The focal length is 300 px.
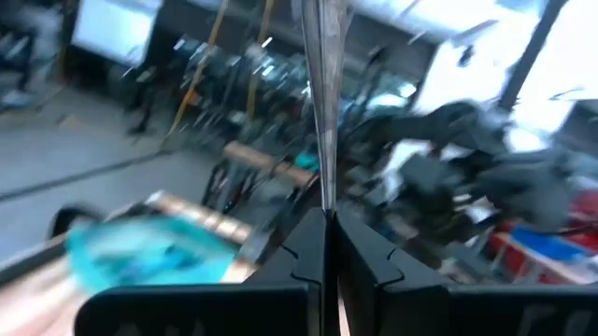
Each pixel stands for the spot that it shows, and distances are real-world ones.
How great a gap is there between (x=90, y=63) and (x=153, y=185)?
2.898m

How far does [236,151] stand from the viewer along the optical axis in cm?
213.5

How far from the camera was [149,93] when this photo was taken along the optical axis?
4535 millimetres

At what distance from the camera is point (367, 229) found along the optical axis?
0.088 m

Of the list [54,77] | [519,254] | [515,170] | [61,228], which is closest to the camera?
[515,170]

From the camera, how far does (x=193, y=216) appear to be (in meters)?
0.887

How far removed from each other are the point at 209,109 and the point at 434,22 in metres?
3.350

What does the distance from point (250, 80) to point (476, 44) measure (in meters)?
3.087

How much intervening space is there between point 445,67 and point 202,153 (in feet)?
12.284

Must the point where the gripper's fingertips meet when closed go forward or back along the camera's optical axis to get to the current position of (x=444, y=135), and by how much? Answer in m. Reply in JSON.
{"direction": "forward", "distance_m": 0.268}

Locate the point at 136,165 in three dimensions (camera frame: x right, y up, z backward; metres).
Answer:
(-1.829, 0.058, -3.330)

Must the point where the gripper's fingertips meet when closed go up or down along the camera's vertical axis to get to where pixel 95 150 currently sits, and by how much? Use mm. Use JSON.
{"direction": "up", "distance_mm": 239}

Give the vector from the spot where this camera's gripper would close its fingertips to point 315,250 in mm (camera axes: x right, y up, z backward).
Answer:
(-7, 0, 37)

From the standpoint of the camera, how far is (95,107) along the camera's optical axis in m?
4.783

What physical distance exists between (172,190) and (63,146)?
3.945 feet

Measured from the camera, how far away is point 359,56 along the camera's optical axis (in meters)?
4.197

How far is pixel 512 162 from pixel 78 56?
5.802 meters

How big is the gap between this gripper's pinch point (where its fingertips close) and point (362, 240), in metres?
0.031

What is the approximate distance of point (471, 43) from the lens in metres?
3.858

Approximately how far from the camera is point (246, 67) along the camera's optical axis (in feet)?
14.725

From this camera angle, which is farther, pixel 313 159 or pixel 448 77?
pixel 448 77

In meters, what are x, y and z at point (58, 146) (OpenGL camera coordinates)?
(-2.452, 0.250, -3.009)

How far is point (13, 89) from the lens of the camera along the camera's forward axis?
3608mm

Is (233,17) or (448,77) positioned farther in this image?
(233,17)

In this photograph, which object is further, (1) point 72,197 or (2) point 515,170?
(1) point 72,197

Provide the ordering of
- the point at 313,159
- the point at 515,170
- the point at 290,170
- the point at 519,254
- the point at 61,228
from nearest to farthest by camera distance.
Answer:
the point at 515,170, the point at 61,228, the point at 290,170, the point at 313,159, the point at 519,254

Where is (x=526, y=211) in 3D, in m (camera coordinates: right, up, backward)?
(0.218, -0.039, -0.290)
